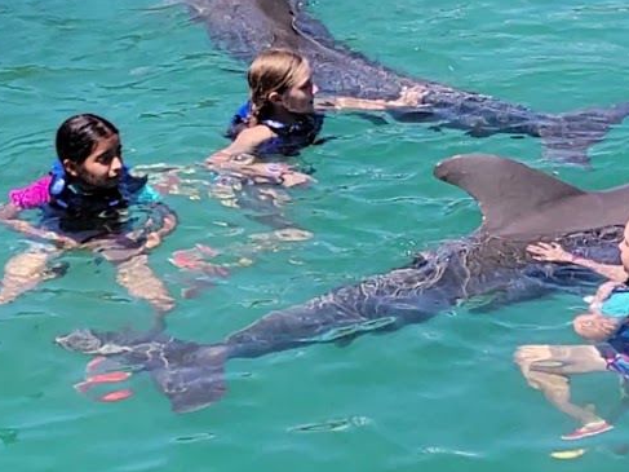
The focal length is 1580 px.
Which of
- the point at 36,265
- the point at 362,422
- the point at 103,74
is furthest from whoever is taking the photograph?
the point at 103,74

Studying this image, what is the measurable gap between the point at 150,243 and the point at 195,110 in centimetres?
170

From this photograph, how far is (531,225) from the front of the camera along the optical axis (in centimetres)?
741

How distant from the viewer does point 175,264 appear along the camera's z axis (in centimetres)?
784

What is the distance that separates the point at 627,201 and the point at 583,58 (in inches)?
104

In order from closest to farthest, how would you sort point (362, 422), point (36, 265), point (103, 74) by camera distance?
point (362, 422), point (36, 265), point (103, 74)

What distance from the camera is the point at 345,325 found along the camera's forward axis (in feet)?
23.3

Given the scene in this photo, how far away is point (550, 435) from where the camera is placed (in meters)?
6.45

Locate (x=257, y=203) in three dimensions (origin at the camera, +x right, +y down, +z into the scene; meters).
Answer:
(-0.30, -0.17, 8.32)

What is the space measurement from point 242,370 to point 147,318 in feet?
2.23

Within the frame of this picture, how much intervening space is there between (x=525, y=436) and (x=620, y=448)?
389 mm

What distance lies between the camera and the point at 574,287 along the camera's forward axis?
7284 millimetres

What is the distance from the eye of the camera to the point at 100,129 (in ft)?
25.2

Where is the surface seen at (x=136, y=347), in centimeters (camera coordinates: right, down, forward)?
(-77, 48, 695)

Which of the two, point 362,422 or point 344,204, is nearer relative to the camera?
point 362,422

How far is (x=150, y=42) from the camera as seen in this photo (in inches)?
410

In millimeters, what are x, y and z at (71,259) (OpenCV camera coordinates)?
(-1191, 112, 7891)

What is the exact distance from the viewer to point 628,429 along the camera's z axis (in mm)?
6468

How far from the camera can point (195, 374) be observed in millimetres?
6714

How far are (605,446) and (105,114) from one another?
4211 millimetres

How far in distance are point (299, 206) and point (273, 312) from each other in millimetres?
1150

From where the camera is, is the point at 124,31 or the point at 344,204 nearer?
the point at 344,204

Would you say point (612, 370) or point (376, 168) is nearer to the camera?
point (612, 370)
